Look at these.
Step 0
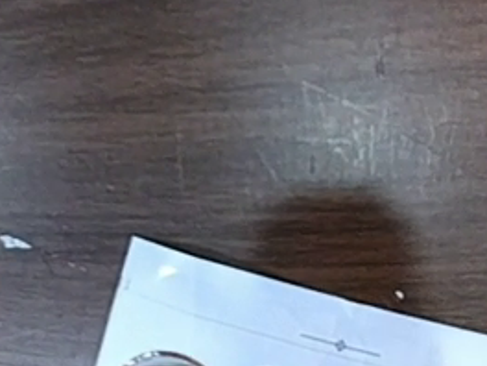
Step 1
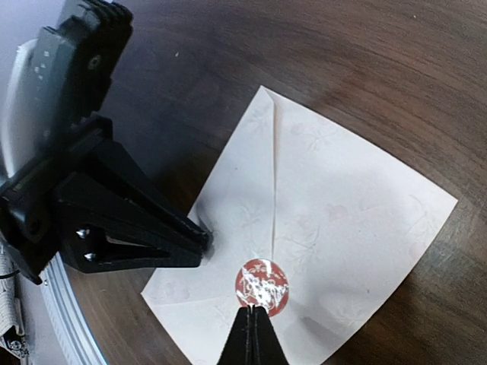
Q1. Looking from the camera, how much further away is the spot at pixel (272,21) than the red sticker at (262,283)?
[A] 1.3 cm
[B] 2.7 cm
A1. B

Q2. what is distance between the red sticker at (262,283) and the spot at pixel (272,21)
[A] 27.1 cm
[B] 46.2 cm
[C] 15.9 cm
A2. C

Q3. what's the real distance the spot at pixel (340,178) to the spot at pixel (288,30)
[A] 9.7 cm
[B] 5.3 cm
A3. A

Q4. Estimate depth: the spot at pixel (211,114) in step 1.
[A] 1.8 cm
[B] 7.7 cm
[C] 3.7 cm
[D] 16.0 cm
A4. D

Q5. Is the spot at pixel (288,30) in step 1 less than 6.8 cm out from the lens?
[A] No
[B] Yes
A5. A

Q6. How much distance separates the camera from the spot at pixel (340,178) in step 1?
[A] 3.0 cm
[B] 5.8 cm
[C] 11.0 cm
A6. C

